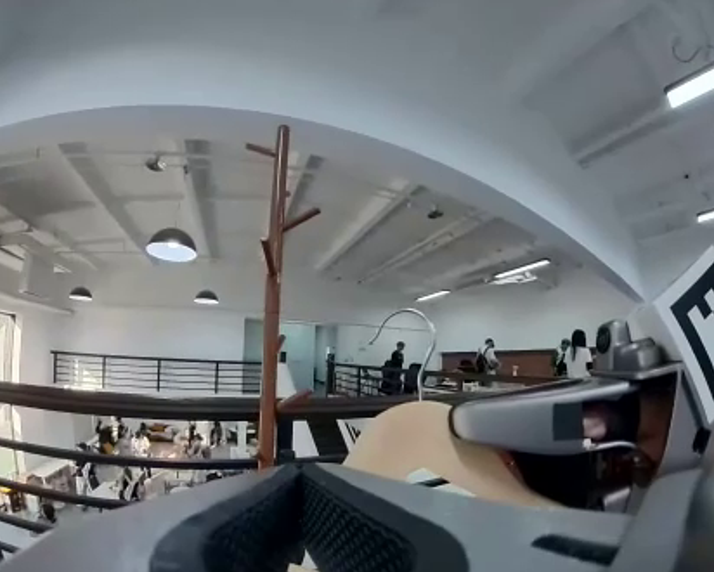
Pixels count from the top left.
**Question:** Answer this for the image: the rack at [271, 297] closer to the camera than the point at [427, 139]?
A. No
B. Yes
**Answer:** B. Yes

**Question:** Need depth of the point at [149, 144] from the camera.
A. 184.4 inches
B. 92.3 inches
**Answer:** B. 92.3 inches

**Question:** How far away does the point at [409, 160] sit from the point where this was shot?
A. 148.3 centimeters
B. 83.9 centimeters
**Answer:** A. 148.3 centimeters

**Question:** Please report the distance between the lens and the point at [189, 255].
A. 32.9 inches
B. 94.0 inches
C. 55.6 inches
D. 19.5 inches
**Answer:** B. 94.0 inches

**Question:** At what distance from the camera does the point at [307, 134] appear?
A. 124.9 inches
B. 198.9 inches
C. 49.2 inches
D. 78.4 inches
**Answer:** C. 49.2 inches

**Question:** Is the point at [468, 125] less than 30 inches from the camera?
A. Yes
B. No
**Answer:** B. No

